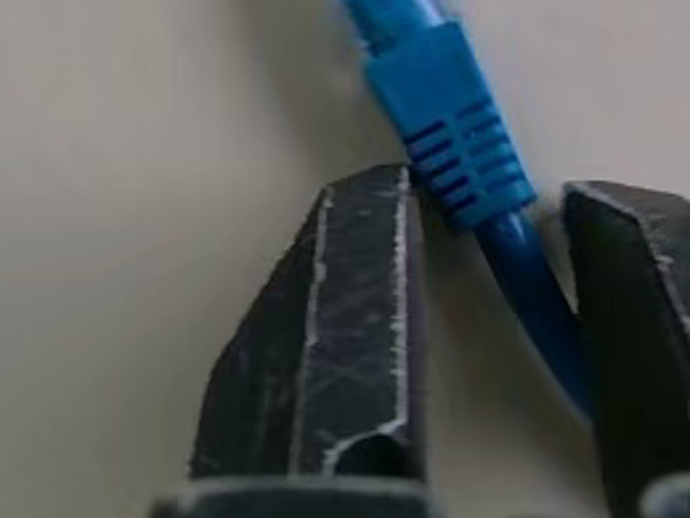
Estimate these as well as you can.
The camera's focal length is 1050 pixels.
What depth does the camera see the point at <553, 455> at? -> approx. 4.3 inches
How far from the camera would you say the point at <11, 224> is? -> approx. 4.4 inches
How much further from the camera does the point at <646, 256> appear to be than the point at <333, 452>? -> approx. 1.0 inches
